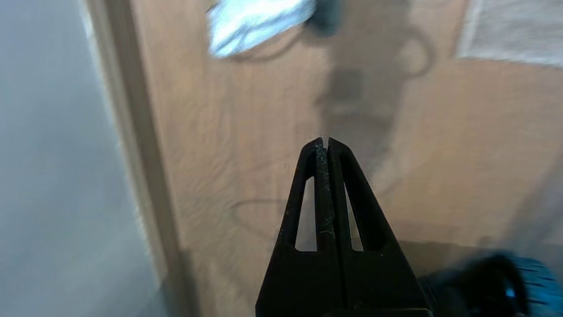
ok so the surface at <451, 167> and the surface at <51, 236>, which one is further away from the camera in this shot the surface at <451, 167>
The surface at <234, 142> — depth, in inches? ~20.1 inches
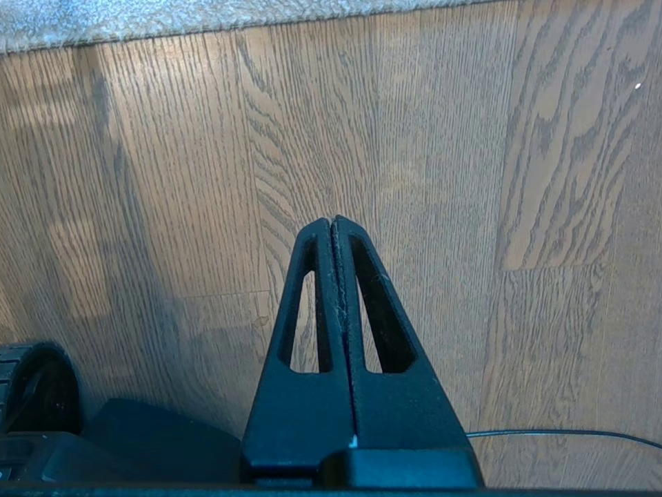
ok so the surface at <229, 376> and the surface at <105, 250>, which one is further away from the camera in this shot the surface at <229, 376>
The surface at <133, 174> — depth, in inches? ~17.3 inches
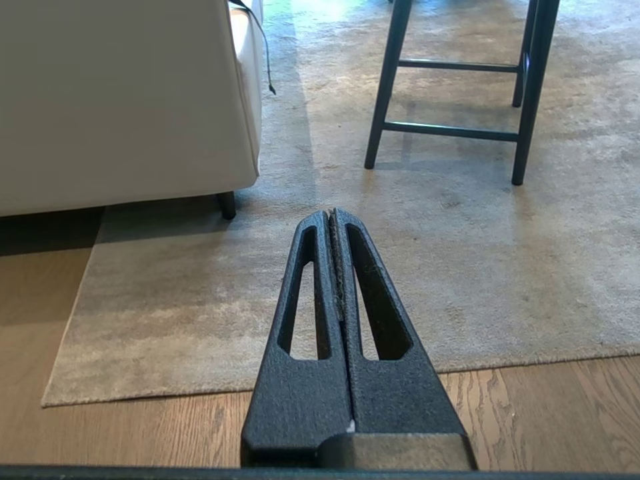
ok so the surface at <445, 259> and the surface at <130, 441>, which one is further away from the camera in this shot the surface at <445, 259>
The surface at <594, 33> — depth, in inches? ~63.7 inches
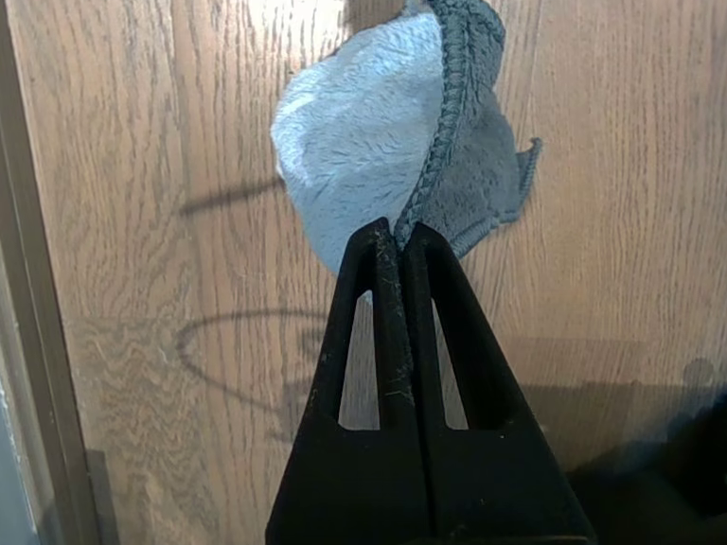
ok so the surface at <215, 20> and the surface at <125, 473>, which one is further away from the camera in this shot the surface at <125, 473>
The surface at <95, 314> — depth, in inches? ~20.4 inches
